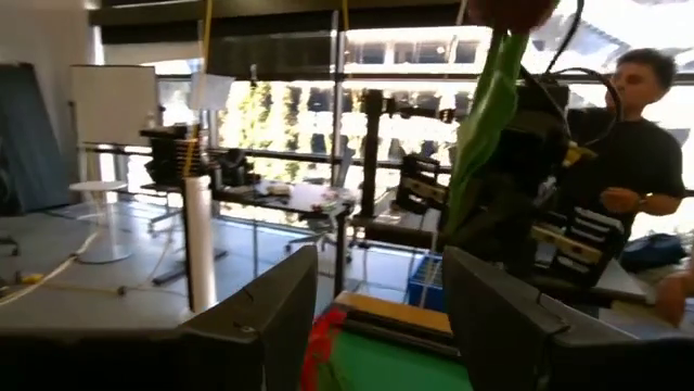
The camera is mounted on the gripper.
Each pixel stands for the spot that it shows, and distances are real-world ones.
- Calculate the distance from point column 279, row 98 to point column 222, row 269. Tell me briefly.
- Around 5.9 feet.
- Which object lies further away from the lens, point column 665, row 249 or point column 176, row 19? Answer in a sentence.
- Point column 176, row 19 is more distant.
- Who's closer to the camera, point column 279, row 98 or point column 543, row 305? Answer in a sentence.
- Point column 543, row 305 is nearer the lens.
